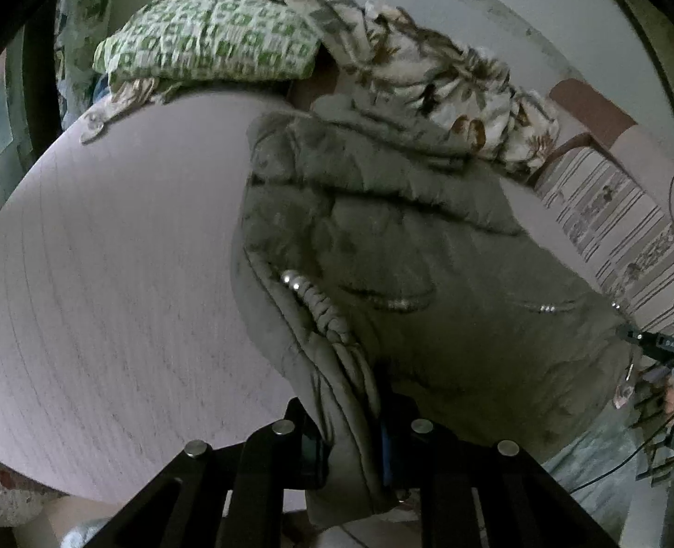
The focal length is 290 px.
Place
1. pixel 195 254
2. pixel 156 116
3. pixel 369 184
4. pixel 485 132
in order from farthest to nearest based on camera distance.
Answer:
pixel 485 132, pixel 156 116, pixel 369 184, pixel 195 254

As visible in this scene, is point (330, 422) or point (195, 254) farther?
point (195, 254)

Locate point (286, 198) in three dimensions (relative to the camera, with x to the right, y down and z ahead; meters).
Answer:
(-0.056, -0.084, 0.304)

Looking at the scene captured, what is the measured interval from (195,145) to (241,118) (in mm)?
137

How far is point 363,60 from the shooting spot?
0.519 m

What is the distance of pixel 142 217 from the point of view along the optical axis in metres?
0.268

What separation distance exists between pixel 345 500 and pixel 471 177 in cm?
49.1

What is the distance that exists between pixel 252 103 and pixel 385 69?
0.325 meters

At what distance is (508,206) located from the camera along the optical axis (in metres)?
0.457

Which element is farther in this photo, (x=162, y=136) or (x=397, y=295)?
(x=162, y=136)

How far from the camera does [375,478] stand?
77 millimetres

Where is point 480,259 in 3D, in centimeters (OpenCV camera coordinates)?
(19.9, -2.3, 35.9)

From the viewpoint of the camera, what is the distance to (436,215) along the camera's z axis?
39.1 centimetres

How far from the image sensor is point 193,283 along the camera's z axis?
0.242 meters

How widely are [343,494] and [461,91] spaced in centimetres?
87.6

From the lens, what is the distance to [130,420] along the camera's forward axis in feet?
0.505

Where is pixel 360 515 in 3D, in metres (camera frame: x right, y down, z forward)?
(0.008, 0.088, 0.076)

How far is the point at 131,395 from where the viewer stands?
0.542 ft

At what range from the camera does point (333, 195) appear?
0.336 m

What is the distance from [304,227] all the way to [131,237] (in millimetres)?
194

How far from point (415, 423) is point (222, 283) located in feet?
0.727

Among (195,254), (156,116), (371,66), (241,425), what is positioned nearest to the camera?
(241,425)
